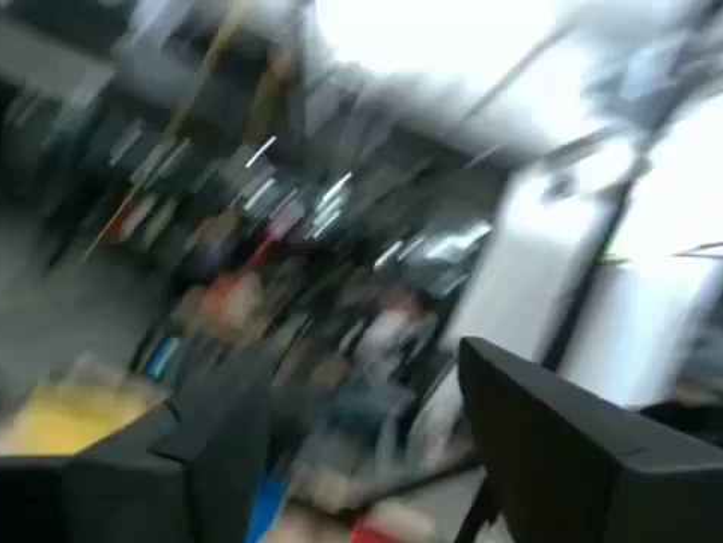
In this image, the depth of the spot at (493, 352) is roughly 0.10 m.
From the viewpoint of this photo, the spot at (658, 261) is 2.71 m away.
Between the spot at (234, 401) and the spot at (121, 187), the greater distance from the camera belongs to the spot at (121, 187).
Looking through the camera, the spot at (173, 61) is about 3.17 m away.
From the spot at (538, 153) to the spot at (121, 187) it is 2.83 m.
